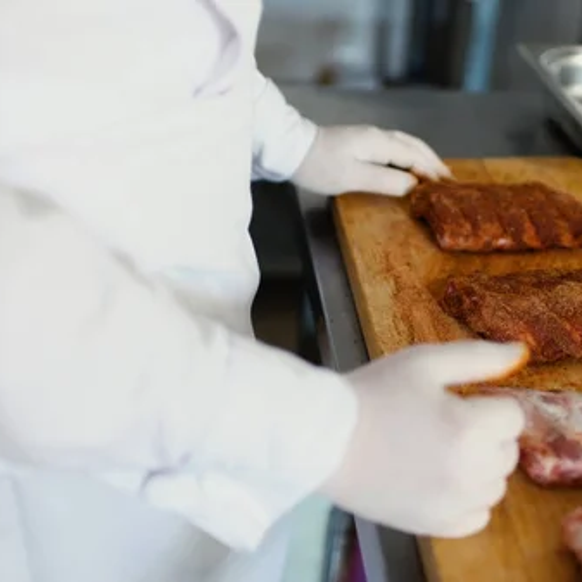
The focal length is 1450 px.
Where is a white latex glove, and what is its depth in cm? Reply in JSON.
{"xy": [430, 439], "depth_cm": 87.1}
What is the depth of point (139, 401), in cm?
80.3
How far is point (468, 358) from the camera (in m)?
0.899
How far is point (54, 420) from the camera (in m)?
0.794
